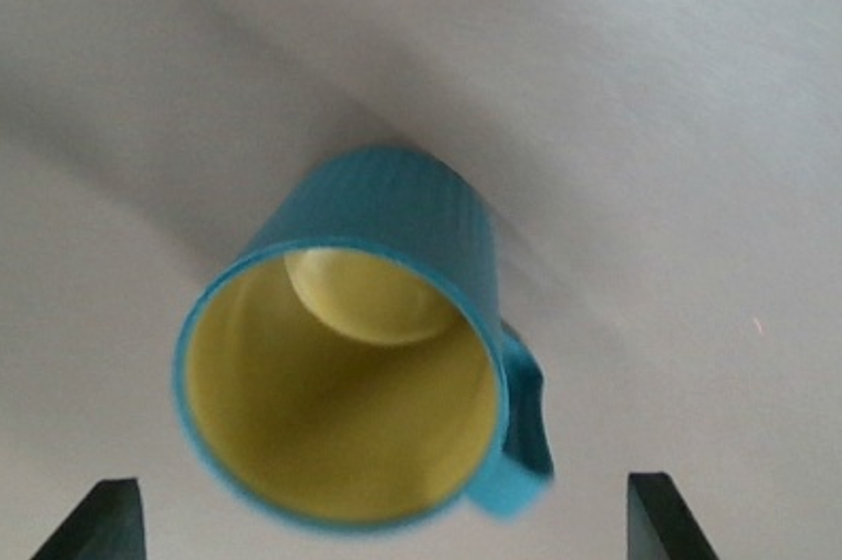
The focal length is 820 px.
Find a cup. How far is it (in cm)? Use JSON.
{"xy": [351, 359], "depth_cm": 27.1}
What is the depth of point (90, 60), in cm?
26.5
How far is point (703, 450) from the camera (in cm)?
29.3
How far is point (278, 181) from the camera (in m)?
0.27
